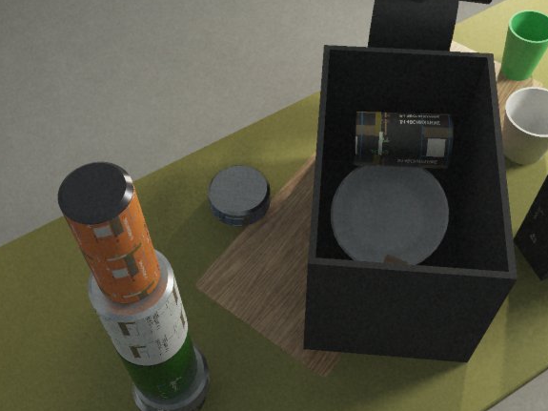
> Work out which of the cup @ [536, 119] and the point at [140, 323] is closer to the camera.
the point at [140, 323]
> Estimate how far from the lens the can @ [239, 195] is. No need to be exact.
96 cm
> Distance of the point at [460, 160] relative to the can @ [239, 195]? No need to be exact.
30 cm
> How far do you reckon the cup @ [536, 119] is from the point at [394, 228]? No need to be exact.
30 cm
